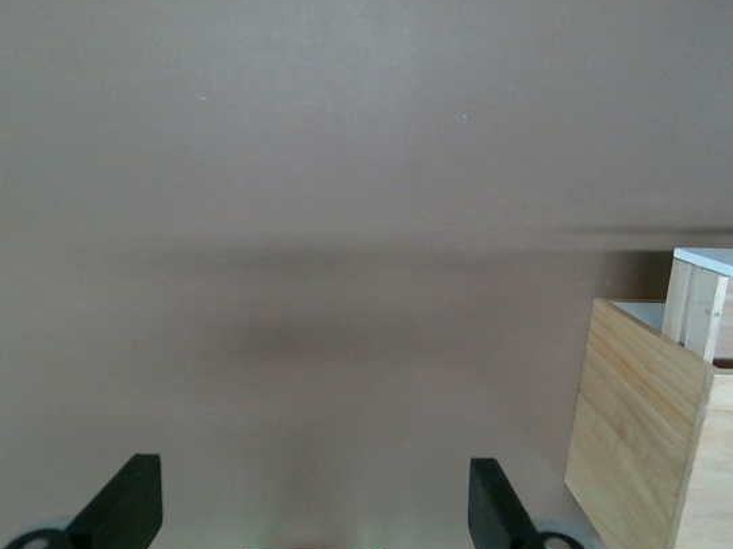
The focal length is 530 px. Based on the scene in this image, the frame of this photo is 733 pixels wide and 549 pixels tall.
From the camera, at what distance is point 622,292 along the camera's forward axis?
0.633 m

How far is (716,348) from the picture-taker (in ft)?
1.495

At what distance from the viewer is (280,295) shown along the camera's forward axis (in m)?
0.601

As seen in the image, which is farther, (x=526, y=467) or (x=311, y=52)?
(x=526, y=467)

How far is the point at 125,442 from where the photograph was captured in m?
0.638

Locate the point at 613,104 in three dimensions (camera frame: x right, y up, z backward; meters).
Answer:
(0.267, 0.184, -0.570)

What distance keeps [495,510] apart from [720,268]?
0.425 meters

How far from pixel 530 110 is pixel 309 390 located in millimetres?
408

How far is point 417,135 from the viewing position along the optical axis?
22.16 inches

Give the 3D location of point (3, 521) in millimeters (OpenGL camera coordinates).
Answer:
(-467, -317, -657)

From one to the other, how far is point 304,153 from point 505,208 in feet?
0.758

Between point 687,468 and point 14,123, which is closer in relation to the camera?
point 687,468

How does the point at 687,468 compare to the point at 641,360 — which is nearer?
the point at 687,468

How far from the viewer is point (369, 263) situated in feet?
1.963

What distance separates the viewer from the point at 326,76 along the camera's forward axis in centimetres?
53.9

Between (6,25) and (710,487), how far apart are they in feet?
2.566

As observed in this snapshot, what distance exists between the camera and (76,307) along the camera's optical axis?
0.586 metres

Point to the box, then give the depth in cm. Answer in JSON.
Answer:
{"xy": [651, 441], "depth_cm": 51.2}
